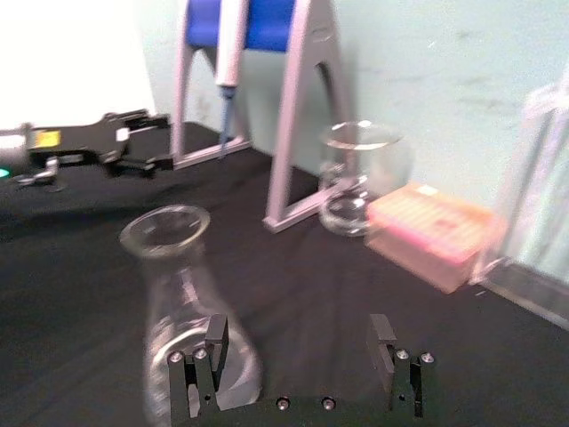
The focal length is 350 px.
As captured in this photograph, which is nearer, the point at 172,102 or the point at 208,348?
the point at 208,348

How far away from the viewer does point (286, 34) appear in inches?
15.25

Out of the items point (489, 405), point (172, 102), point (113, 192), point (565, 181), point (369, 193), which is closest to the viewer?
point (489, 405)

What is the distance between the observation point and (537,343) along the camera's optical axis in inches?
11.37

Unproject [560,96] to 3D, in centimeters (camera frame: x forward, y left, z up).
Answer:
(25.9, -20.8, 8.8)

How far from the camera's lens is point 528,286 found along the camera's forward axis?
34.4 centimetres

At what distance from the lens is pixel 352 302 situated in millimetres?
338

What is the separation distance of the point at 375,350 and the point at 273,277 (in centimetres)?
23.0

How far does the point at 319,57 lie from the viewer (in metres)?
0.385

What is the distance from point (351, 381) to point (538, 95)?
25.7cm

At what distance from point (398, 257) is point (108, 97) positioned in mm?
994

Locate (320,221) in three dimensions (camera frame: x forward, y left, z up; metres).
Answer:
(0.464, -0.050, -0.010)

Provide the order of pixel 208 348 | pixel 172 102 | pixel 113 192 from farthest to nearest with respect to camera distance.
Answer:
pixel 172 102 > pixel 113 192 > pixel 208 348

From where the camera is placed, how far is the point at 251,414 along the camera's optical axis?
0.364ft

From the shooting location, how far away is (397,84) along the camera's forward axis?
1.368 feet

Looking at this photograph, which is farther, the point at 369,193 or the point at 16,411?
the point at 369,193

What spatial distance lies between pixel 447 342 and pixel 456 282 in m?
0.066

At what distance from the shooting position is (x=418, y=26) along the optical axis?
37.2 centimetres

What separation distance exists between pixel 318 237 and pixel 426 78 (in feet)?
0.716

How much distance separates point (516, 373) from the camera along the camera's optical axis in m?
0.267

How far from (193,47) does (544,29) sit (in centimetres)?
47.0

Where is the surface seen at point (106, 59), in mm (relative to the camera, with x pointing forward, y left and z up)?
(984, 499, 439)

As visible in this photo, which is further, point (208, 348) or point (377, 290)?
point (377, 290)
